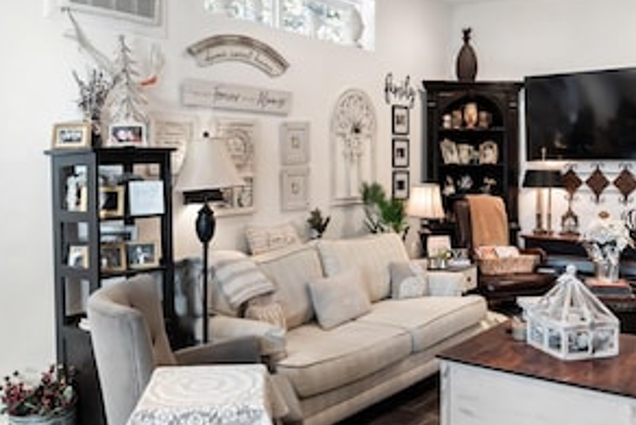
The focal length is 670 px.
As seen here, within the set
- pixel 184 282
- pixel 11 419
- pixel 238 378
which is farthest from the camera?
pixel 184 282

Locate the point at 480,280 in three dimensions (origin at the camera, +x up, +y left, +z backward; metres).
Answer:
(-0.55, -1.33, -5.42)

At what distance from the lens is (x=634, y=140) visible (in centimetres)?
562

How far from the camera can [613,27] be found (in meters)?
5.78

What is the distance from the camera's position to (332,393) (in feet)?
11.1

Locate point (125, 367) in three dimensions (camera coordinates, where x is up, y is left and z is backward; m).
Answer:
(-0.52, 0.64, -2.28)

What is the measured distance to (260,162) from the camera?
4.60m

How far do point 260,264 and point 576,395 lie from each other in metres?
1.89

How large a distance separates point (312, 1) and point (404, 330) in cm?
274

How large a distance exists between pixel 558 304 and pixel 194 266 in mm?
1893

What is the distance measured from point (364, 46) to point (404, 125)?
0.82 m

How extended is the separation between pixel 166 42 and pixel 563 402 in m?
2.87

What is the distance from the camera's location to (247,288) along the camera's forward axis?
366cm

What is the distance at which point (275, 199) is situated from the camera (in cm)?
474

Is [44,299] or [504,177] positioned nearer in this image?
[44,299]

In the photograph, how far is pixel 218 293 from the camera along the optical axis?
12.1 feet

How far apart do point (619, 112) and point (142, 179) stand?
4260 millimetres

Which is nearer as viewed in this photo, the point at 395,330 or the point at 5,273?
the point at 5,273

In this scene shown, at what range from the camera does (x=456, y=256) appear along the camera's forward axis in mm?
5250

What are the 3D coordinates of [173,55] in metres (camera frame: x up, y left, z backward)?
(0.94, 0.86, -3.98)

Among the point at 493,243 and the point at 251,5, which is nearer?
the point at 251,5

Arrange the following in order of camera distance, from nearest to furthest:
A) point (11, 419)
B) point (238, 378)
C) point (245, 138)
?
point (238, 378)
point (11, 419)
point (245, 138)

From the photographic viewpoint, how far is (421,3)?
20.5 ft
